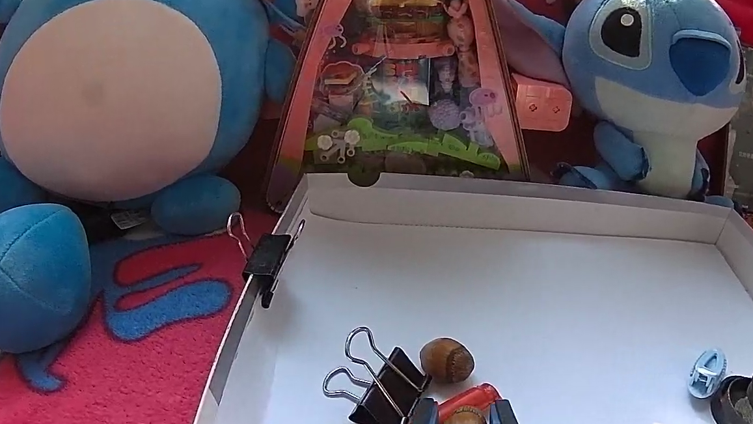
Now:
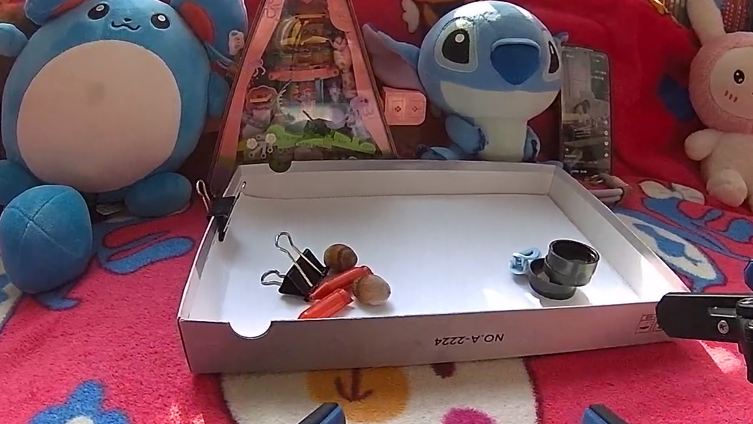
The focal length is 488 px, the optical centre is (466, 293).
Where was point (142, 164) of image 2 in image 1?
[167, 167]
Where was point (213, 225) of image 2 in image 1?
[252, 287]
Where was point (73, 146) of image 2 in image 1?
[69, 145]
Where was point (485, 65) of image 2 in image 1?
[661, 63]
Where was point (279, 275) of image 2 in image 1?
[351, 383]
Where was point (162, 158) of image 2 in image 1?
[196, 159]
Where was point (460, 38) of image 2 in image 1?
[628, 20]
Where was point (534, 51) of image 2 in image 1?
[725, 52]
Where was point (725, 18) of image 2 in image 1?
out of view
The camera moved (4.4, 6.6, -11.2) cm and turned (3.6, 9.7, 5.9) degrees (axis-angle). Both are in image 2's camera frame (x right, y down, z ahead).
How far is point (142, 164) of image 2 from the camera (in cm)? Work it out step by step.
Match in image 1: (167, 167)
Lens distortion: too large to triangulate
Depth by eye ≈ 32.5 cm
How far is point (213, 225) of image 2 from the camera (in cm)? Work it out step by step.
Match in image 1: (252, 287)
Lens distortion: too large to triangulate
Depth by eye ≈ 29.2 cm
